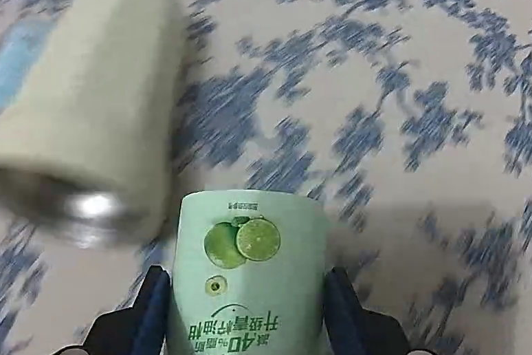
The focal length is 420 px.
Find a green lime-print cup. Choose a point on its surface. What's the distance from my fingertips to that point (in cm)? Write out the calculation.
Where the fingertips would meet: at (250, 291), depth ≈ 12.9 cm
Green lime-print cup: at (249, 296), depth ≈ 10.5 cm
Forward = object depth − fingertip depth = 10.5 − 12.9 = -2.4 cm
Right of the fingertips ≈ 0.0 cm
Down from the fingertips ≈ -0.6 cm
Distance = √(forward² + right² + down²) = √((-2.4)² + 0.0² + (-0.6)²) = 2.5 cm
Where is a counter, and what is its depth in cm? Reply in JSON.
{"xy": [490, 96], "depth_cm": 20.6}
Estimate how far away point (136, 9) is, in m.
0.194
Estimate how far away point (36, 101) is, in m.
0.154
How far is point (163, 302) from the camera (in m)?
0.110
